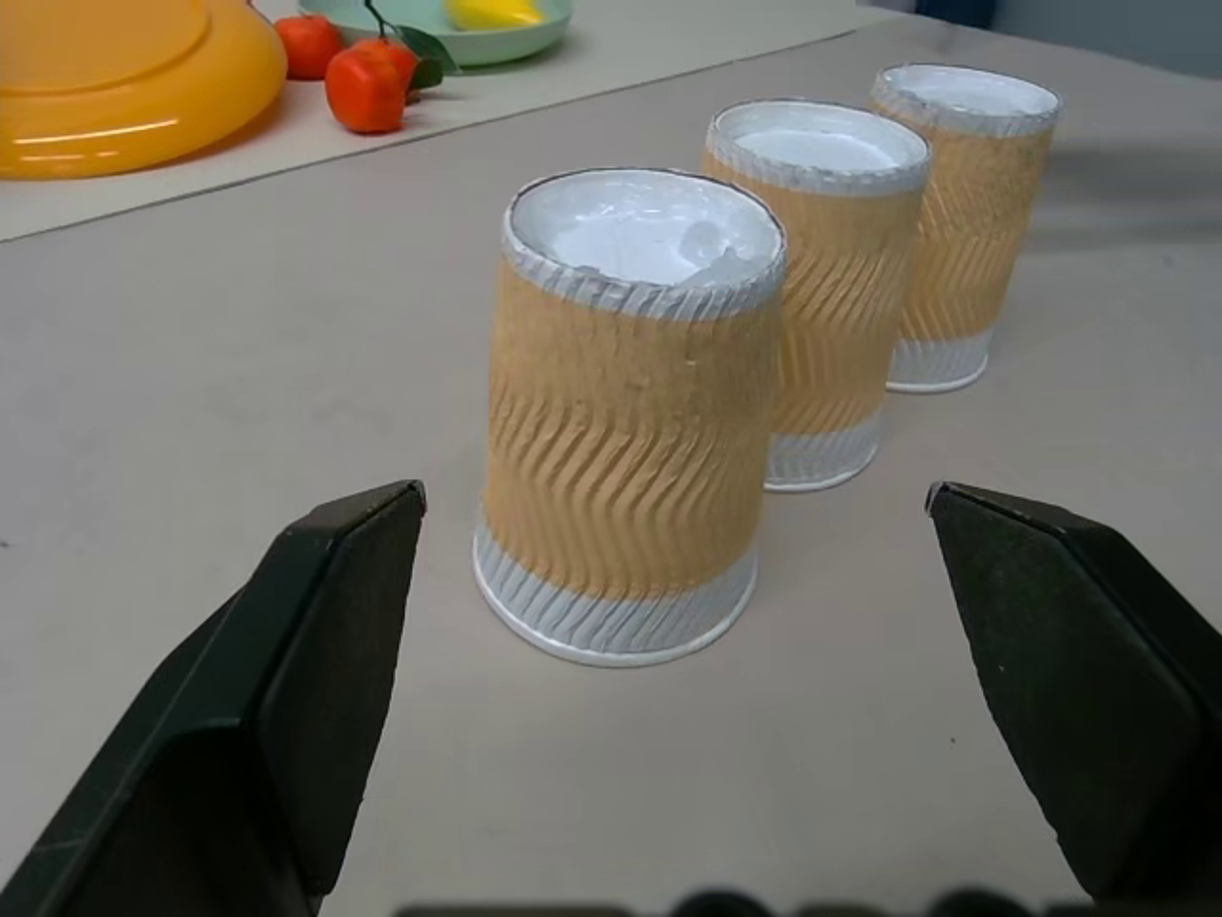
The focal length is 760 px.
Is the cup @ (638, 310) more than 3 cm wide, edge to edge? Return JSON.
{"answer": true}
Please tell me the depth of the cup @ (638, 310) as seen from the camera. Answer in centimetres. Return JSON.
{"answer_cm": 12.4}
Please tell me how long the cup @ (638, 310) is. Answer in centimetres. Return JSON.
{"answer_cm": 10.0}
